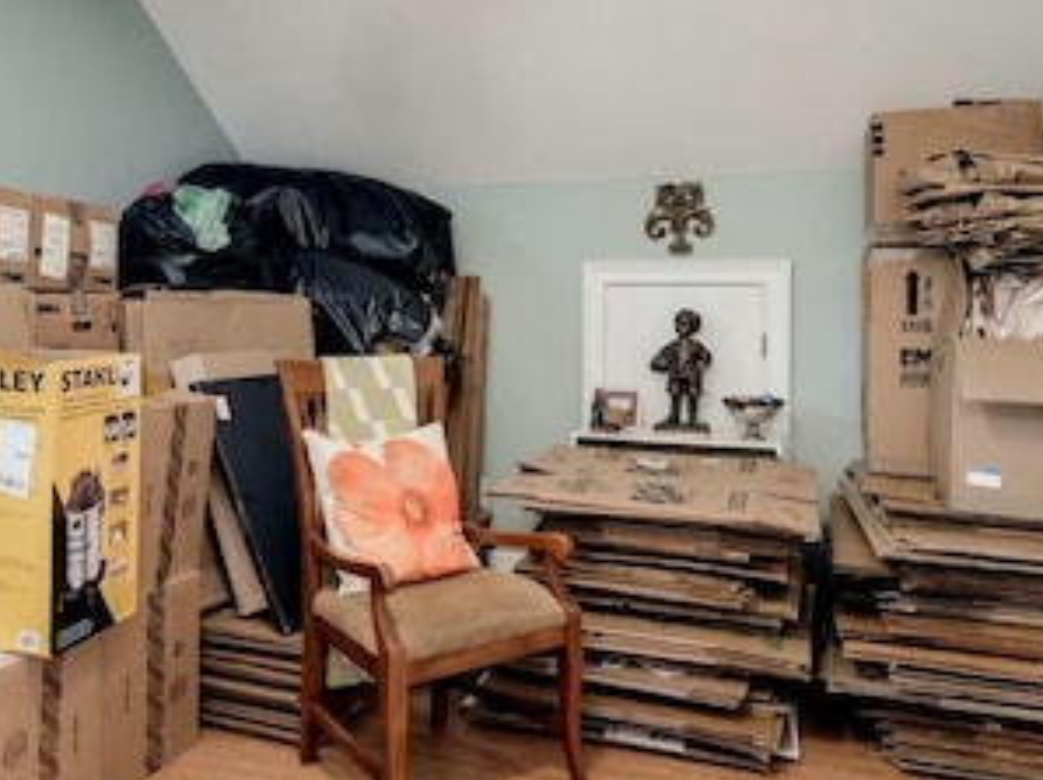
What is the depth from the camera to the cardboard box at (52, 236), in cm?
274.2
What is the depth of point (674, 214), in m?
3.822
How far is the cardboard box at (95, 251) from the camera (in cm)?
294.3
